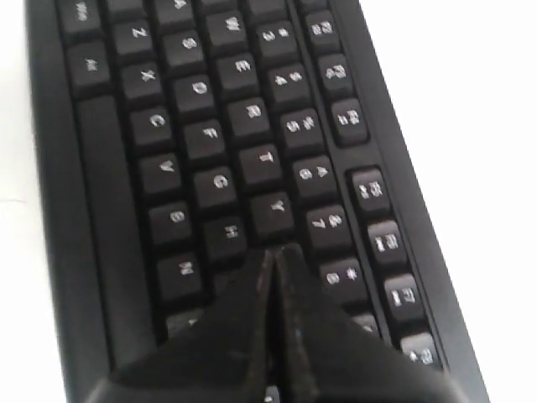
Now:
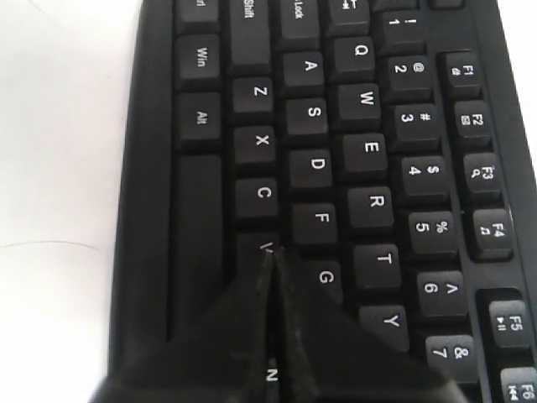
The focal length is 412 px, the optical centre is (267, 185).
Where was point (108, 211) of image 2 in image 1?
[27, 167]
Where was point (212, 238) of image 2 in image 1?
[116, 167]
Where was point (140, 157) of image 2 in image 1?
[42, 110]
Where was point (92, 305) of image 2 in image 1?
[27, 248]
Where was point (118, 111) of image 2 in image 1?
[20, 76]
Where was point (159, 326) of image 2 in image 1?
[83, 248]
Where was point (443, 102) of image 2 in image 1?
[302, 18]
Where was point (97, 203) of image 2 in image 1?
[15, 161]
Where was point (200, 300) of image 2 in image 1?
[114, 220]
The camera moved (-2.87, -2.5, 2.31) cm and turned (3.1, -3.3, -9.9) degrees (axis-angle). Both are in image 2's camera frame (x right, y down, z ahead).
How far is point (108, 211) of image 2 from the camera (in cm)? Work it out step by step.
Match in image 1: (27, 167)
Lens distortion: small
Without the rotation = (27, 167) rotated by (-3.1, 3.3, 9.9) degrees = (63, 152)
Disparity in y = 152 - 211 = -59 px
Pixels from centre = 152 - 185 = -33 px
Depth = (focal length * move down - pixels from centre * move ahead) / disparity = (412 * (-2.5) - (-33) * 2.31) / (-59) = (-1030 - (-76.23)) / (-59) = -953.77 / (-59) = 16.2 cm
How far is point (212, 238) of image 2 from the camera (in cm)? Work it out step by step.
Match in image 1: (116, 167)
Lens distortion: small
Without the rotation = (116, 167) rotated by (-3.1, 3.3, 9.9) degrees = (146, 166)
Disparity in y = 166 - 238 = -72 px
Pixels from centre = 166 - 185 = -19 px
Depth = (focal length * move down - pixels from centre * move ahead) / disparity = (412 * (-2.5) - (-19) * 2.31) / (-72) = (-1030 - (-43.89)) / (-72) = -986.11 / (-72) = 13.7 cm
